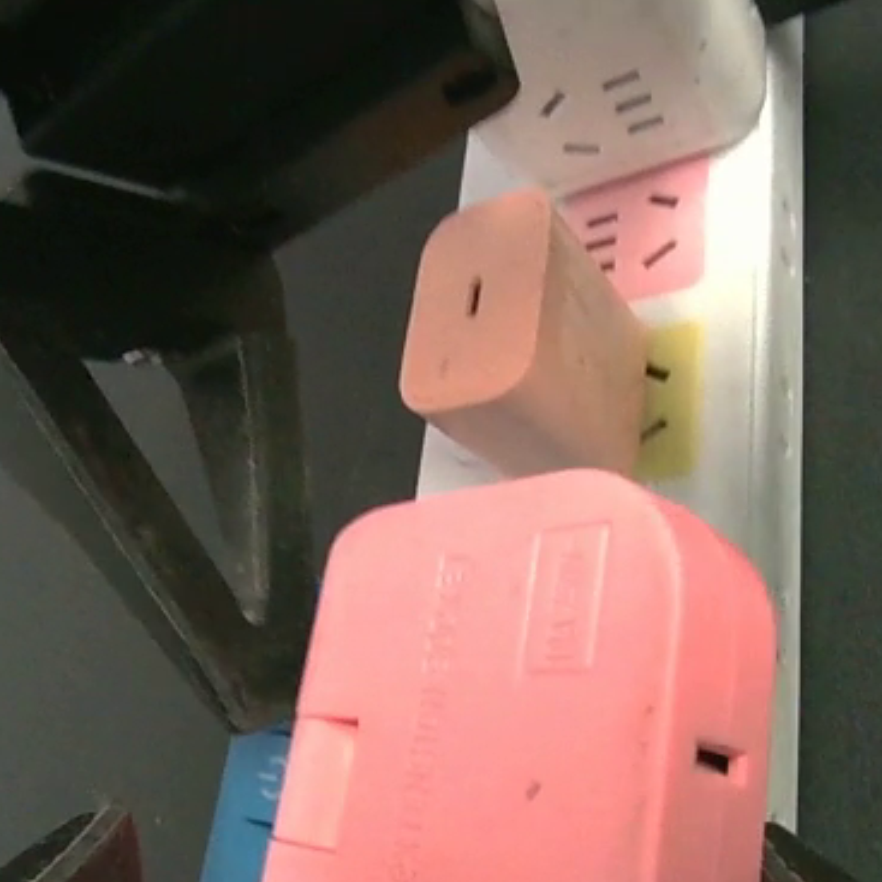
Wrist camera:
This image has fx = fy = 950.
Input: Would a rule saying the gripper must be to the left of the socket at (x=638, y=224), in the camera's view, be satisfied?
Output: yes
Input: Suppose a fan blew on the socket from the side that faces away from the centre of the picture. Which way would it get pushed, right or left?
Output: left
